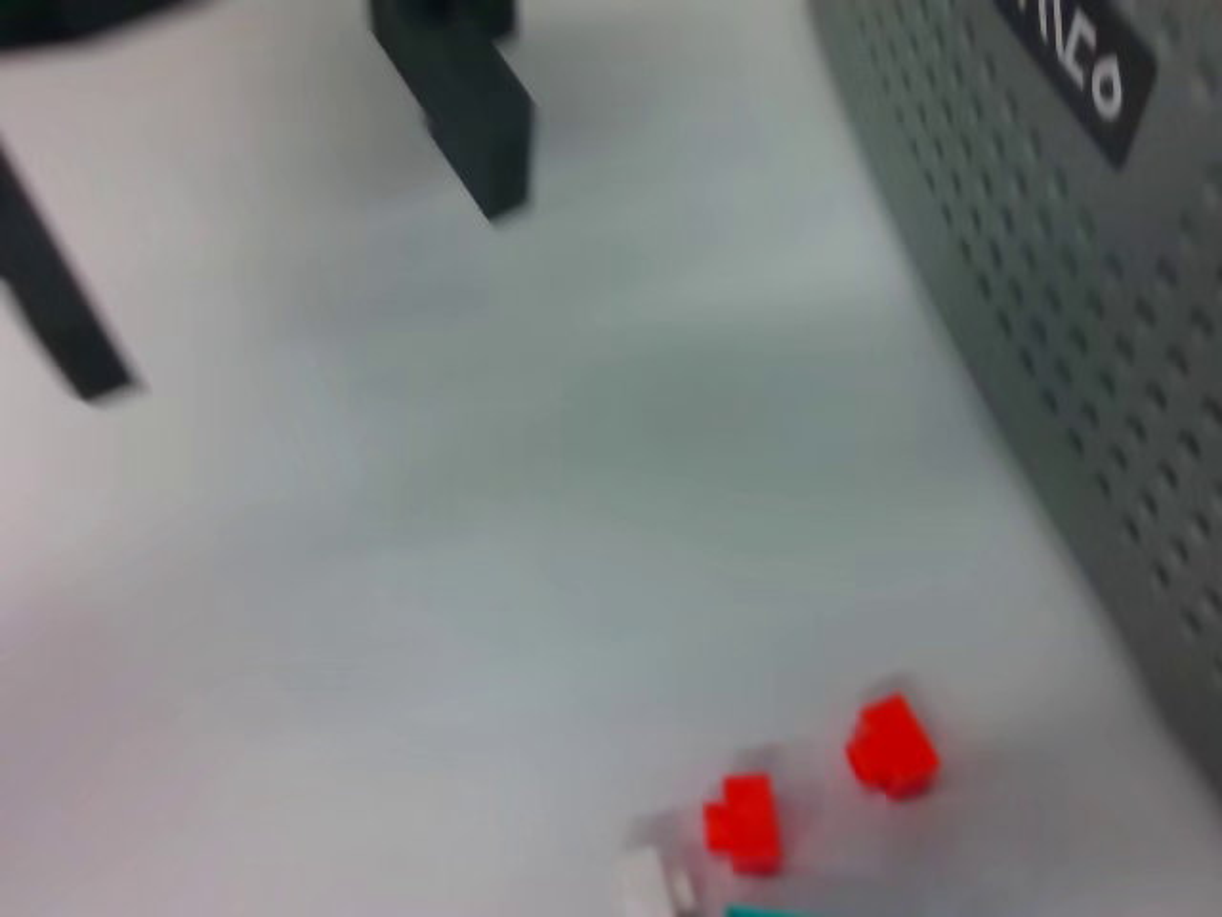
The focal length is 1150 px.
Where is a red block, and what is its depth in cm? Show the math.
Pixel: (892, 755)
Edge pixels: (866, 709), (913, 795)
Apparent span = √((913 − 866)² + (795 − 709)²) = 98 px
Actual span ≈ 1.9 cm
Depth = focal length × actual span ÷ apparent span = 1150 × 1.9 ÷ 98 = 22.3 cm
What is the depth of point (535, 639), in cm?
26.5
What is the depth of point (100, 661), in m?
0.270
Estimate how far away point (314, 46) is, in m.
0.362
